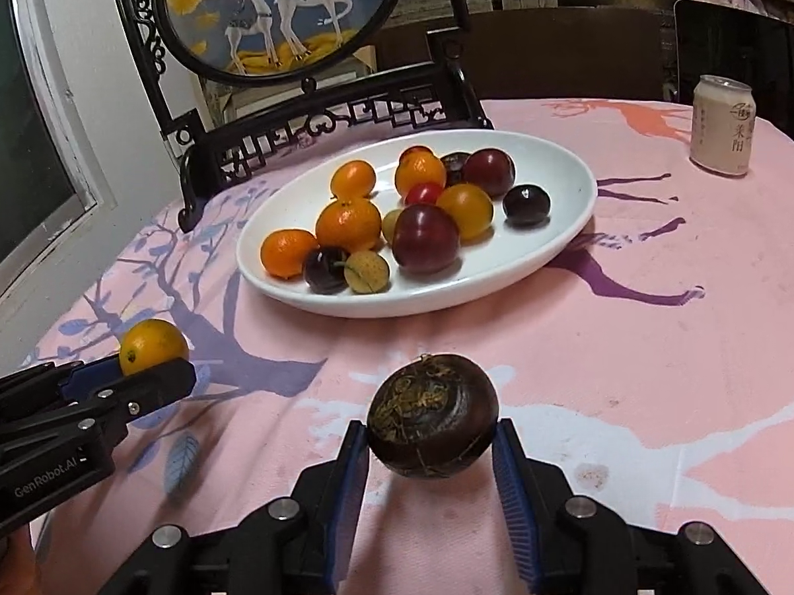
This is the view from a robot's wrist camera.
### Which half of the photo should I crop off to keep the citrus fruit located at (152,345), left or right?
right

### Rotate the picture so its right edge becomes the top. Is the citrus fruit located at (152,345) now below or above the dark brown round fruit located at (432,417)?
below

